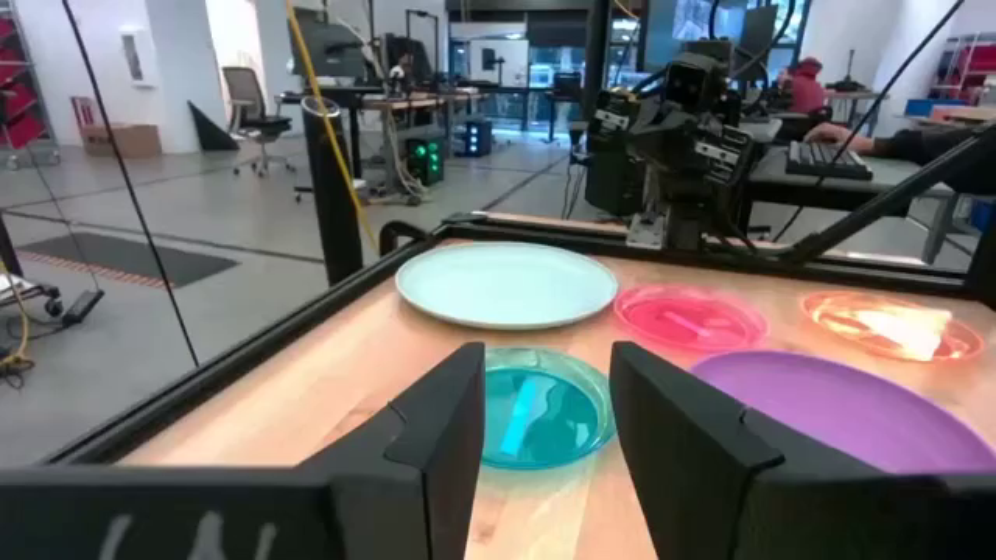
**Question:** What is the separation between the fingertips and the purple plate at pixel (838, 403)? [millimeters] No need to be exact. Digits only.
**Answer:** 409

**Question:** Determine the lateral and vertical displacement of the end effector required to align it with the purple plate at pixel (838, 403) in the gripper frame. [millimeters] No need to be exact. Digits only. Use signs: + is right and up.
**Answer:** [265, -176]

